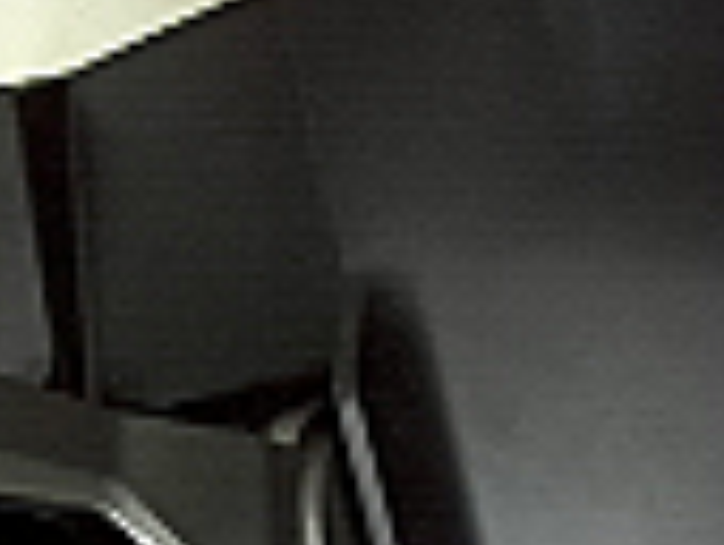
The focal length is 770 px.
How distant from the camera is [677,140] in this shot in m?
0.346

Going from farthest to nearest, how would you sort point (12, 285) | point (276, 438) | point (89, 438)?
point (12, 285) > point (276, 438) > point (89, 438)

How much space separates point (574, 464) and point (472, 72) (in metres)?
0.187

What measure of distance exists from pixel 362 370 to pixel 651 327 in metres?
0.130

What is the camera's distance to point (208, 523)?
278mm

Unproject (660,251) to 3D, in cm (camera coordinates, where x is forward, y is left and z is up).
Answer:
(34.6, -13.0, 0.9)

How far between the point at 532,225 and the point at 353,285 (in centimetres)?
8.9

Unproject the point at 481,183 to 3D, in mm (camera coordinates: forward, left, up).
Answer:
(367, -55, 42)

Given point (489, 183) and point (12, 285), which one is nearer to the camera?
point (489, 183)

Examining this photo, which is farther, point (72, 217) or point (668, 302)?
point (72, 217)

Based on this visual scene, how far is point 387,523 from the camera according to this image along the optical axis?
0.338 m

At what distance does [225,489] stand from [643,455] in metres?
0.182

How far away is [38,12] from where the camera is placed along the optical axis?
0.766 m

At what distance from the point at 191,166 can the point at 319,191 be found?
0.097 m

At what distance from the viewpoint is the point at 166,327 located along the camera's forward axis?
464mm

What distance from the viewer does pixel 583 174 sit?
0.356 meters

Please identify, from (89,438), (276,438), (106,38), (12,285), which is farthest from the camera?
(106,38)

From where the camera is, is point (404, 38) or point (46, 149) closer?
point (404, 38)

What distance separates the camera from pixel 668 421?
0.340m

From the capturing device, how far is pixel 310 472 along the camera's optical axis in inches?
12.53

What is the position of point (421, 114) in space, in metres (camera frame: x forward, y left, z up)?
(0.376, -0.028, 0.076)

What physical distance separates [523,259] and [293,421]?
129 millimetres

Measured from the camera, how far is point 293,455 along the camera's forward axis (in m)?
0.319
